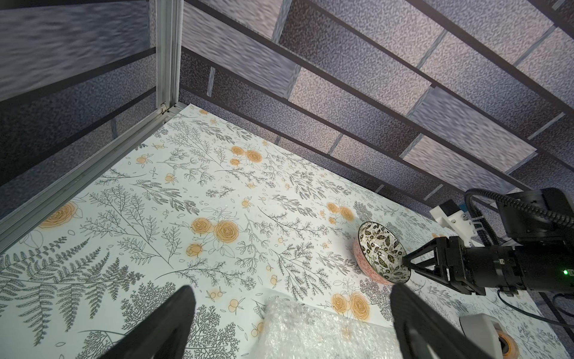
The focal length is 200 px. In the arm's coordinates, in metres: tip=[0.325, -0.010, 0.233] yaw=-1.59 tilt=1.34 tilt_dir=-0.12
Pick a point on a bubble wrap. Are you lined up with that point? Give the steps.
Bubble wrap: at (303, 332)
Spot straight below the gripper: below the image
Error right in the image ≈ 0.112 m
Error up in the image ≈ 0.041 m
Image right, in the arm's axes = (cos(yaw), sin(yaw)) = (cos(-1.59), sin(-1.59)) = (-0.019, -1.000)
Image up, in the arm's axes = (-sin(yaw), cos(yaw)) = (1.000, -0.019)
Move = error right · image right + error up · image up = 0.112 · (-0.019, -1.000) + 0.041 · (1.000, -0.019) = (0.039, -0.113) m
New position = tip + move = (0.325, -0.010) + (0.039, -0.113) = (0.364, -0.123) m
Distance to move = √(0.039² + (-0.113)²) = 0.120 m
Lined up (within 0.02 m)? 0.120 ≥ 0.02, so no
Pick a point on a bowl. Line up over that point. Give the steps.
Bowl: at (379, 251)
Spot straight below the gripper: below the image
Error right in the image ≈ 0.275 m
Error up in the image ≈ 0.178 m
Image right, in the arm's axes = (cos(yaw), sin(yaw)) = (cos(-1.59), sin(-1.59)) = (-0.019, -1.000)
Image up, in the arm's axes = (-sin(yaw), cos(yaw)) = (1.000, -0.019)
Move = error right · image right + error up · image up = 0.275 · (-0.019, -1.000) + 0.178 · (1.000, -0.019) = (0.173, -0.278) m
New position = tip + move = (0.325, -0.010) + (0.173, -0.278) = (0.498, -0.288) m
Distance to move = √(0.173² + (-0.278)²) = 0.327 m
Lined up to begin with (within 0.02 m)? 0.327 ≥ 0.02, so no
